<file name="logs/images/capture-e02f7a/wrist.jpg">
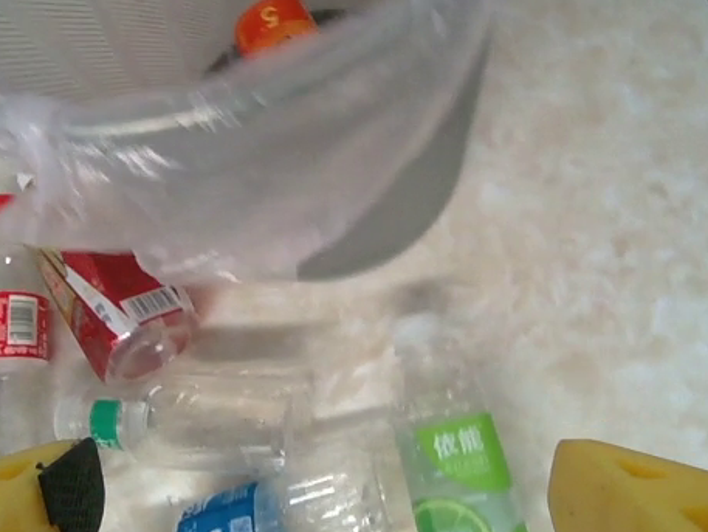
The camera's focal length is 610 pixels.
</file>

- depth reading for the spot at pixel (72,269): 380 millimeters
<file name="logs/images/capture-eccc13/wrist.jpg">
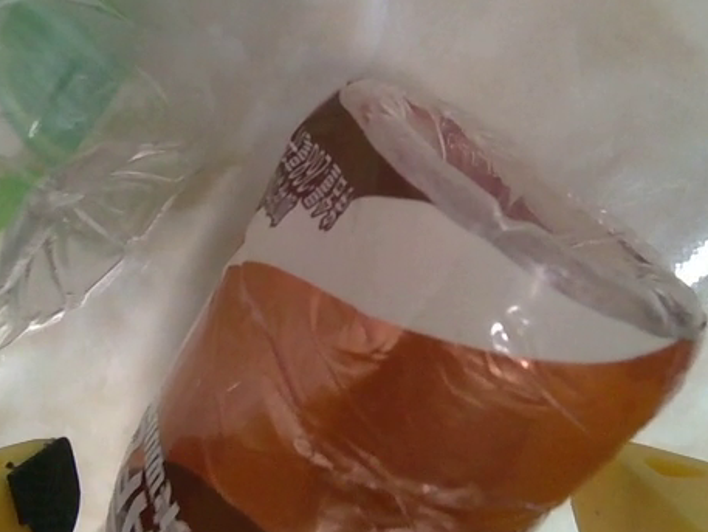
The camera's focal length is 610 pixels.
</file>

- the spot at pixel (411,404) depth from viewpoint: 62 millimeters
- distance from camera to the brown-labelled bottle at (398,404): 63 millimeters
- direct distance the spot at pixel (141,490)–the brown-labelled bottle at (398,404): 47 millimeters
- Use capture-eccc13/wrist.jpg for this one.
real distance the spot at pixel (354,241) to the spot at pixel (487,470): 27 millimeters
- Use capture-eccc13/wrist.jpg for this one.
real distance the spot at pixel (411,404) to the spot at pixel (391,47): 76 millimeters
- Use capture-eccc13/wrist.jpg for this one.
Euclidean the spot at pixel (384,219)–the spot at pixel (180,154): 74 millimeters
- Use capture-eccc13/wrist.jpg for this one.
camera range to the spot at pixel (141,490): 87 millimeters
